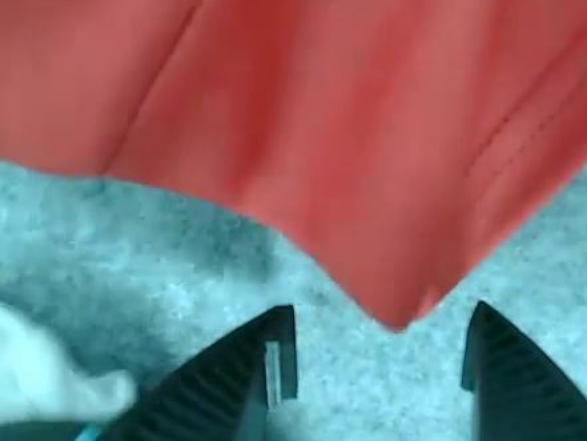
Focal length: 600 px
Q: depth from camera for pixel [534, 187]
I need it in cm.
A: around 14 centimetres
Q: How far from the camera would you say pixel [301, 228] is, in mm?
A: around 151 millimetres
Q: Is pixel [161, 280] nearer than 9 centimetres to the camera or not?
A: no
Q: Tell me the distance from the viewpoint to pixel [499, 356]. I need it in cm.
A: around 11 centimetres
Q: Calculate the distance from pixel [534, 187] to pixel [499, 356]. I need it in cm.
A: around 5 centimetres
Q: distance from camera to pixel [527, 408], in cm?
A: around 9 centimetres
